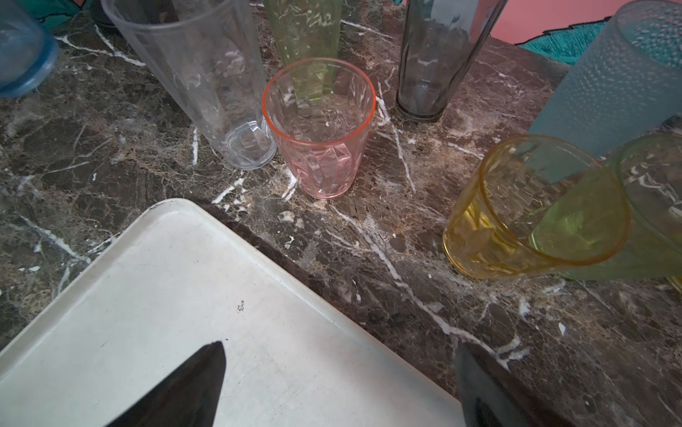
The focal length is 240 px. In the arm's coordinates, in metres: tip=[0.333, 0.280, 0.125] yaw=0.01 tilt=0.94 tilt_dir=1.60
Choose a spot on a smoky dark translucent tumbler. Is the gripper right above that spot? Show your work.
Smoky dark translucent tumbler: pixel (448, 27)
Spot straight below the gripper: (338, 355)
Offset right in the picture: about 0.095 m
Offset up in the picture: about 0.225 m
Picture right, in the arm's axes = (cos(yaw), sin(yaw)) = (cos(0.01), sin(0.01)) = (1.000, 0.010)
Picture up, in the arm's axes = (-sin(yaw), cos(yaw)) = (-0.010, 1.000)
Move = offset right * picture right + offset up * picture up = 0.095 * (1.000, 0.010) + 0.225 * (-0.010, 1.000) = (0.093, 0.226) m
New position = tip + move = (0.333, 0.280) + (0.093, 0.226) = (0.426, 0.506) m
Distance to move = sqrt(0.093^2 + 0.226^2) = 0.244 m
Lined up (within 0.02 m)? 0.244 >= 0.02, so no
